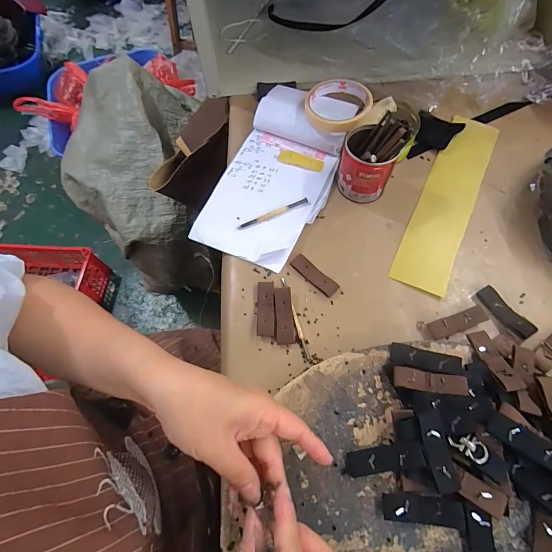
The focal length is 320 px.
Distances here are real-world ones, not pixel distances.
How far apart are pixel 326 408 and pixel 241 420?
0.343 feet

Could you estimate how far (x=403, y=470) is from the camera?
0.27 metres

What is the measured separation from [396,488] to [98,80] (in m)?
1.11

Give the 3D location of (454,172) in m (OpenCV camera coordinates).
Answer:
(0.244, -0.142, 0.434)

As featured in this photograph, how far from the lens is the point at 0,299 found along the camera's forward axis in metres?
0.24

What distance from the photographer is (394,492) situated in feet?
0.87

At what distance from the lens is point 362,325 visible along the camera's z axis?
349 mm

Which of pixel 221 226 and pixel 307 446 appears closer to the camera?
pixel 307 446

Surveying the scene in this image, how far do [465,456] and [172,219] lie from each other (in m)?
0.76

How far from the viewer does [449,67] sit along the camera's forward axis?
482 mm

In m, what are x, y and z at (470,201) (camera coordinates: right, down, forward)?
(0.254, -0.098, 0.414)

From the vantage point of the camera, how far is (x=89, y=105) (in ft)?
2.99

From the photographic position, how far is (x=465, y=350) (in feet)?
1.05

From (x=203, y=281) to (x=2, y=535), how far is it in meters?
0.86

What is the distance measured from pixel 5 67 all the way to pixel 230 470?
2.28 metres

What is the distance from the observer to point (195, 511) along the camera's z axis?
0.990 feet

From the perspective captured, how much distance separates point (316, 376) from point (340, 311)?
8.0 centimetres

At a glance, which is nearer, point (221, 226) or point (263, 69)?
point (221, 226)

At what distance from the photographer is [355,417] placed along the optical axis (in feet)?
0.97

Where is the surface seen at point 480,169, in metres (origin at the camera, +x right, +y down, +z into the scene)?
(0.279, -0.146, 0.432)

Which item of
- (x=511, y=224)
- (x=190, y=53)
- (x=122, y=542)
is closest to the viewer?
(x=122, y=542)

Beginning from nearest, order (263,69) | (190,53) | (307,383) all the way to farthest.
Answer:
(307,383)
(263,69)
(190,53)

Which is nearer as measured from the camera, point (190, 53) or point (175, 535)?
point (175, 535)
